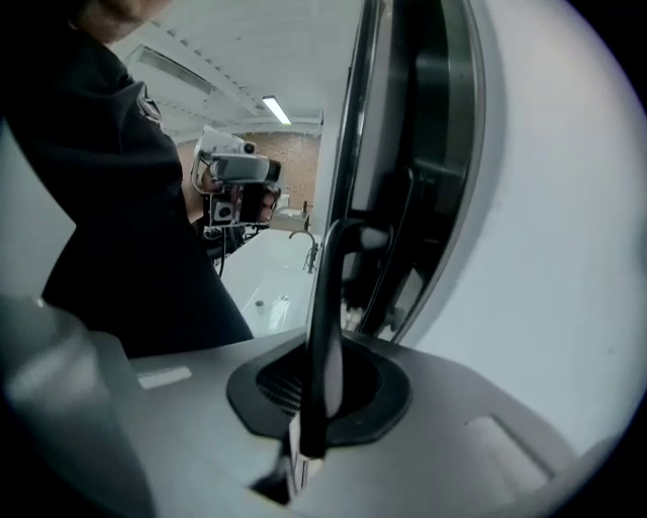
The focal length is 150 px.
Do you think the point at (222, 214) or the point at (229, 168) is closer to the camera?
I'd say the point at (229, 168).
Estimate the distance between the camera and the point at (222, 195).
20.0 cm.
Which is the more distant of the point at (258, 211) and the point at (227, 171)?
The point at (258, 211), by depth.
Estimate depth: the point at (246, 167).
The point at (246, 167) sits about 14.2 cm away.
